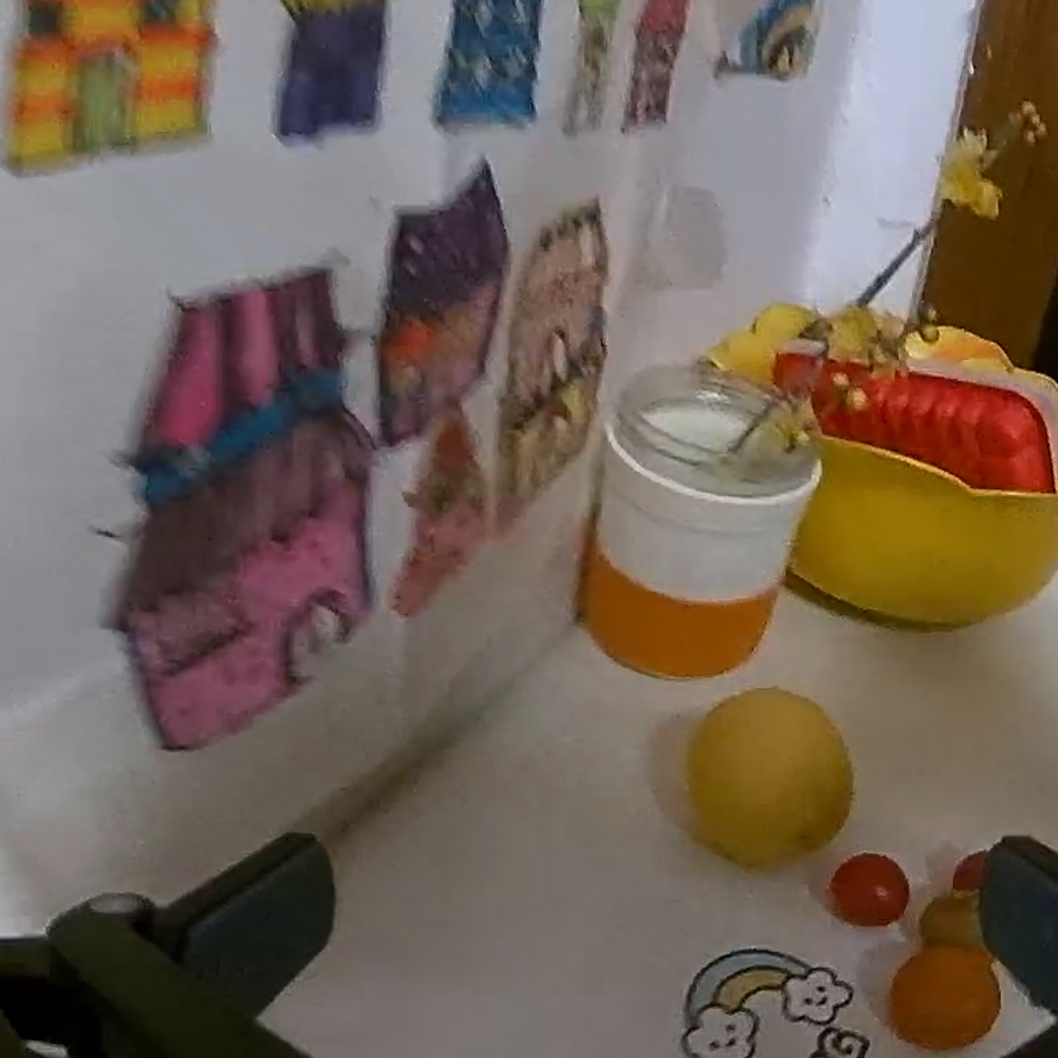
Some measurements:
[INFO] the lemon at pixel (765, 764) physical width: 0.052 m
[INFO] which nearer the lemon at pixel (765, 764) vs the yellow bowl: the lemon
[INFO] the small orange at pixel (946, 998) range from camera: 0.265 m
